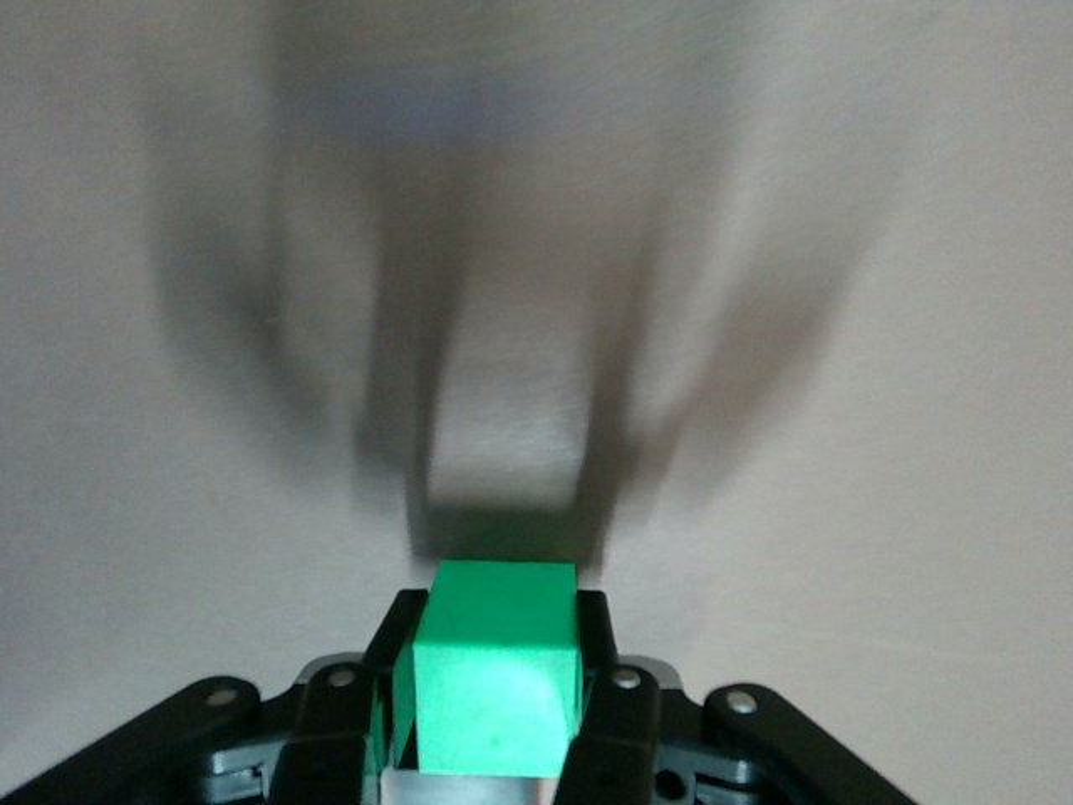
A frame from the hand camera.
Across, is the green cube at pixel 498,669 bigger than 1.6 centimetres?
yes

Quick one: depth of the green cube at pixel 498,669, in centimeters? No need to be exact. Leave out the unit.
13

